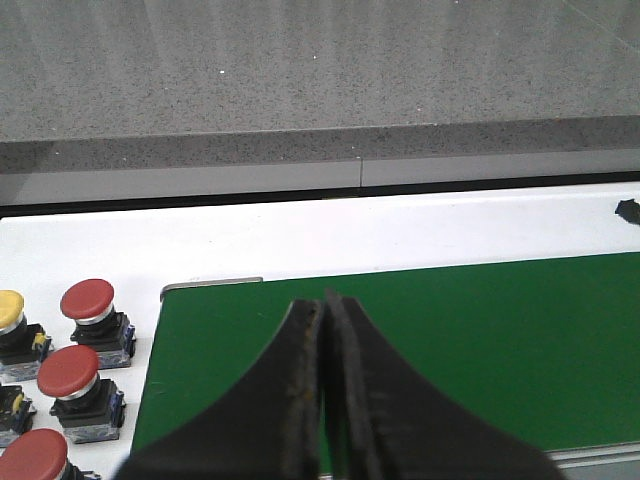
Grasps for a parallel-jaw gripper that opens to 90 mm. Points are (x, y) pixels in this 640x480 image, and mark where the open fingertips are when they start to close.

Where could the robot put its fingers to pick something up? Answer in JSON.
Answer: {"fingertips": [[37, 420], [122, 365]]}

